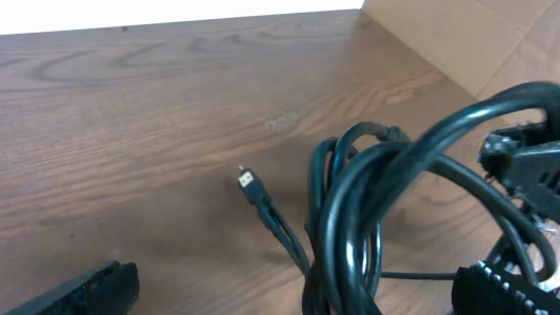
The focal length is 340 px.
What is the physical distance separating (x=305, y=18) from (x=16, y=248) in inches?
28.21

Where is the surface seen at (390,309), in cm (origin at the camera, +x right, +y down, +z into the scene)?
(12.4, 17.1, 37.7)

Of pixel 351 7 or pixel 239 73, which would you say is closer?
pixel 239 73

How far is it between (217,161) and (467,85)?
651 millimetres

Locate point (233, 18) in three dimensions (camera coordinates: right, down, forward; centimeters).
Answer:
(-9.8, -29.2, 72.7)

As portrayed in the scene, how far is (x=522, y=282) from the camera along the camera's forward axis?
7.4 cm

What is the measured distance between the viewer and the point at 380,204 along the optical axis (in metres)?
0.123

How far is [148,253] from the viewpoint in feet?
1.167

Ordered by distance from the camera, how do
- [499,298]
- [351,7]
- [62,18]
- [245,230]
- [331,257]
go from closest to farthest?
1. [499,298]
2. [331,257]
3. [245,230]
4. [62,18]
5. [351,7]

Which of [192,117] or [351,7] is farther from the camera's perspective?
[351,7]

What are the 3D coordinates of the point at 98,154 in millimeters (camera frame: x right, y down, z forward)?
(-217, -4, 421)

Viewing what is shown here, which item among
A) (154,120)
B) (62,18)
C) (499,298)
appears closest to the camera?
(499,298)

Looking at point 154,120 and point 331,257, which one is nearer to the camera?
point 331,257

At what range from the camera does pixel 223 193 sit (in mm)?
428

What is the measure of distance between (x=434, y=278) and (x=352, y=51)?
1.750 ft

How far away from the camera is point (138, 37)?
59.7 centimetres

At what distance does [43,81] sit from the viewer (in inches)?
18.77

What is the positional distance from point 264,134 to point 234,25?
311mm

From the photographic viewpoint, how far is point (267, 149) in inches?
19.62

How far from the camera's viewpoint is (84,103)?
46.8 centimetres

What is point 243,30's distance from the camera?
27.90 inches

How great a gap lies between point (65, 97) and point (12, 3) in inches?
6.55

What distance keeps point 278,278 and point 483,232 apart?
0.332 m
